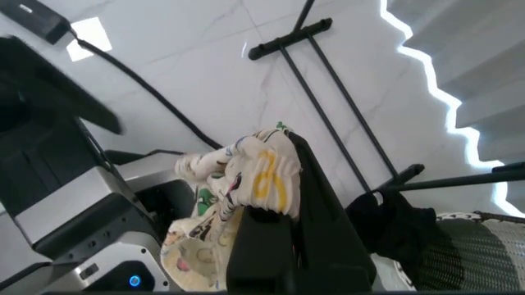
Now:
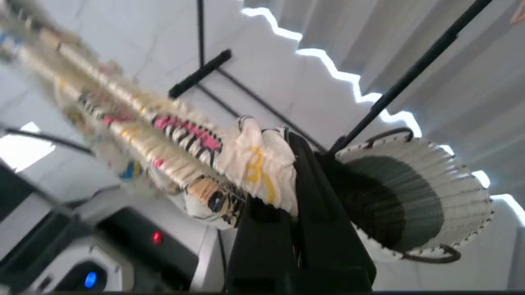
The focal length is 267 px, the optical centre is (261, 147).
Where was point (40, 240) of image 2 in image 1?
[94, 221]
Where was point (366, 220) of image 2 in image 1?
[408, 264]
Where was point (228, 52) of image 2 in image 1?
[329, 22]
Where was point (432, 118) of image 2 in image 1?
out of view
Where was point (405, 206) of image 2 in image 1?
[463, 273]
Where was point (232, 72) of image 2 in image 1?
[323, 47]
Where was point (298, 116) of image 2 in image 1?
[377, 124]
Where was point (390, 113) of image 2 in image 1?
[481, 158]
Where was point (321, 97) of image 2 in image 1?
[410, 110]
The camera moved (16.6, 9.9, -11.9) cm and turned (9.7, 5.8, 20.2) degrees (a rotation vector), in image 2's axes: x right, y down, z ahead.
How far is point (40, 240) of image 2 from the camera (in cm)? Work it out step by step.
Same point in image 1: (94, 221)
Lens distortion: small
With the camera's turn undone = (94, 221) rotated by (-9.7, -5.8, -20.2) degrees = (89, 348)
Parallax in y = 348 - 240 = 108 px
Pixels from centre = 348 - 147 = 201 px
Depth = (focal length * move down - pixels from centre * move ahead) / parallax = (267 * 9.9 - 201 * (-11.9)) / 108 = (2643.3 - (-2391.9)) / 108 = 5035.2 / 108 = 46.6 cm
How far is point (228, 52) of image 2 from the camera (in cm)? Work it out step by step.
Same point in image 1: (329, 22)
Lens distortion: small
With the camera's turn undone = (329, 22) rotated by (-9.7, -5.8, -20.2) degrees = (262, 64)
Parallax in x = 262 - 228 = 34 px
Pixels from centre = 262 - 261 = 1 px
Depth = (focal length * move right - pixels from centre * move ahead) / parallax = (267 * 16.6 - 1 * (-11.9)) / 34 = (4432.2 - (-11.9)) / 34 = 4444.1 / 34 = 130.7 cm
